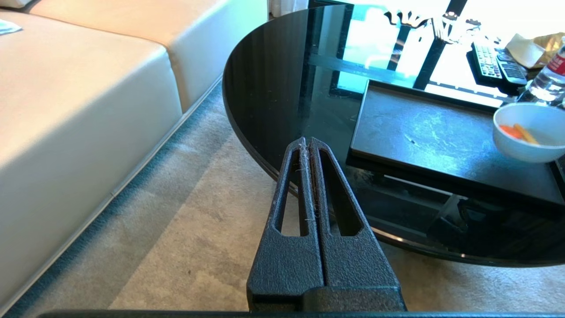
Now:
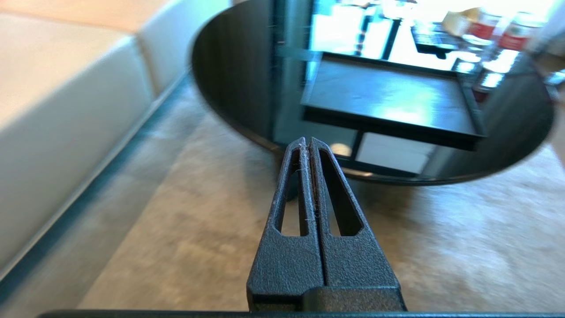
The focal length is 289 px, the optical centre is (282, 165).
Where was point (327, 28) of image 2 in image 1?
[374, 50]
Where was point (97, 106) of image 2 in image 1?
[124, 123]
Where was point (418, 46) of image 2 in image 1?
[481, 77]
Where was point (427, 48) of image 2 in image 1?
[493, 81]
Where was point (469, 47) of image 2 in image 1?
[547, 84]
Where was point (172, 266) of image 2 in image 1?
[188, 300]
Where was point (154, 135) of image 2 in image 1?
[181, 148]
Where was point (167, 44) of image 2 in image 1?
[201, 56]
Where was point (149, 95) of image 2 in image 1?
[179, 108]
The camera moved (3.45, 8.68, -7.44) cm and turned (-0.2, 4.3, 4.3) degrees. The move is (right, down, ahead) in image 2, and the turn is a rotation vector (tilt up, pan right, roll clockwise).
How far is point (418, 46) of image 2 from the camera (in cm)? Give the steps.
Match in image 1: (481, 77)
Lens distortion: small
With the camera's turn undone = (481, 77) rotated by (0.2, -4.3, -4.3) degrees = (444, 67)
Shift in x = 444 − 418 = 26 px
Pixels from centre = 444 − 282 = 162 px
Depth = (focal length × move right − pixels from centre × move ahead) ÷ shift = (289 × 3.45 − 162 × (-7.44)) ÷ 26 = (997.05 − (-1205.28)) ÷ 26 = 2202.33 ÷ 26 = 84.7 cm
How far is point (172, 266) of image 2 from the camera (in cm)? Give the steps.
Match in image 1: (188, 300)
Lens distortion: small
With the camera's turn undone = (188, 300) rotated by (0.2, -4.3, -4.3) degrees = (174, 310)
Shift in y = 310 − 266 = 44 px
Pixels from centre = 310 − 165 = 145 px
Depth = (focal length × move down − pixels from centre × move ahead) ÷ shift = (289 × 8.68 − 145 × (-7.44)) ÷ 44 = (2508.52 − (-1078.8)) ÷ 44 = 3587.32 ÷ 44 = 81.5 cm
